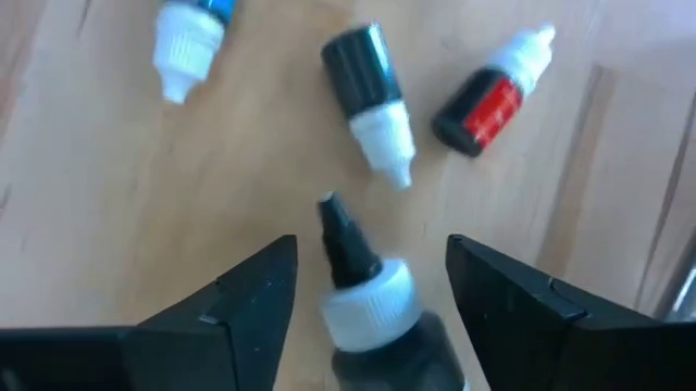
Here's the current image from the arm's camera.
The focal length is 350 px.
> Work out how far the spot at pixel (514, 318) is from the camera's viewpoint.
73 millimeters
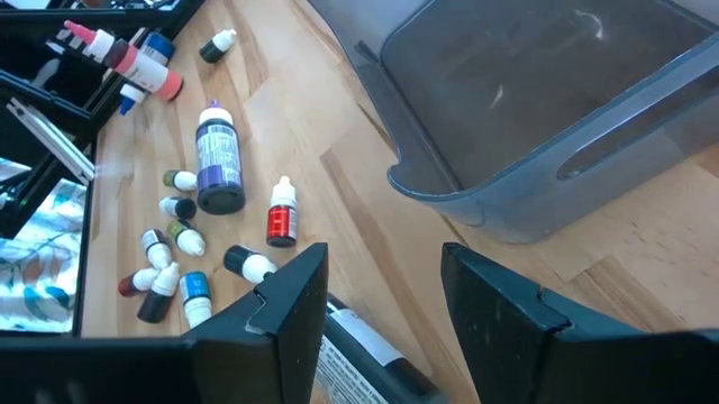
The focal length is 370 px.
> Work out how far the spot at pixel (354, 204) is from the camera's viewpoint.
224 millimeters
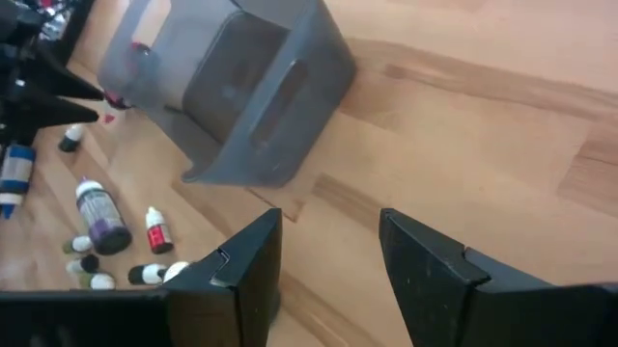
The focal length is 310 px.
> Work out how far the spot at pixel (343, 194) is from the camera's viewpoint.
216 millimeters
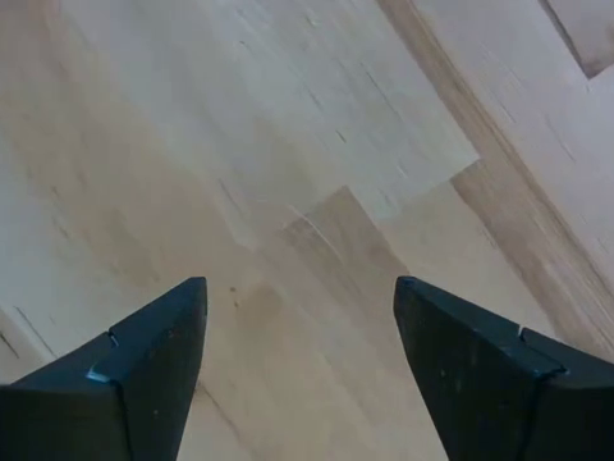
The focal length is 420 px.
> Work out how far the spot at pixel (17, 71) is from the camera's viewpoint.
140 millimeters
